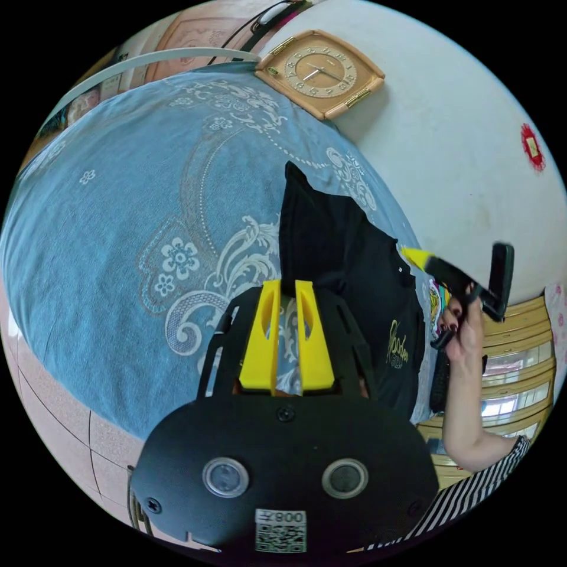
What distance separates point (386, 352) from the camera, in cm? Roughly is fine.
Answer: Around 40 cm.
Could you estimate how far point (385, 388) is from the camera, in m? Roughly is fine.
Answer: Roughly 0.39 m.
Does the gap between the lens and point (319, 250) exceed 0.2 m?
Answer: Yes
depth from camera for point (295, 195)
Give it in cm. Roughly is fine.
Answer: About 30 cm from the camera.
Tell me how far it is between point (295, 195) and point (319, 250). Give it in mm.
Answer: Around 120 mm, point to point.
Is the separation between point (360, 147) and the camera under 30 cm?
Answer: No
